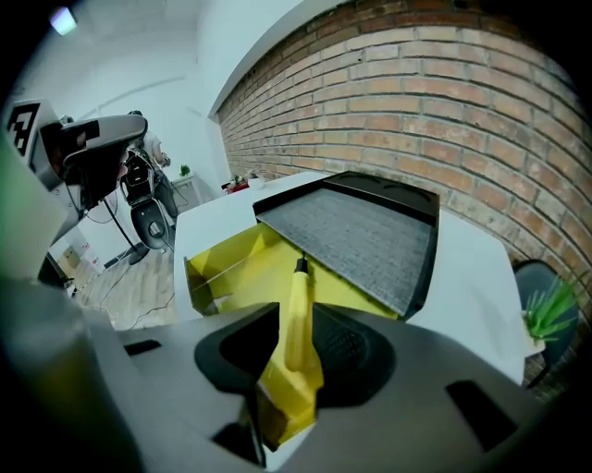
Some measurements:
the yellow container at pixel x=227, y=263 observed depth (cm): 18.4
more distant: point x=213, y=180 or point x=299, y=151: point x=213, y=180
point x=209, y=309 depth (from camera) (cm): 12.5
